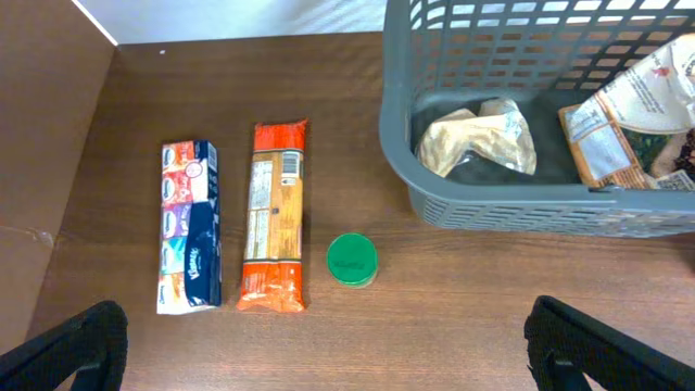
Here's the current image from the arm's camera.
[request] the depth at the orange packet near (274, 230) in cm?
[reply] 53.1 cm
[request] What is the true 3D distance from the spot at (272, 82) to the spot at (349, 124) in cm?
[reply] 17.6 cm
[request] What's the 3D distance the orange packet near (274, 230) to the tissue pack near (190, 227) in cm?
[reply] 12.3 cm
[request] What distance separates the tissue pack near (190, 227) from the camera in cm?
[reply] 52.1 cm
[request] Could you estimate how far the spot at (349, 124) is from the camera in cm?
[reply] 61.2 cm
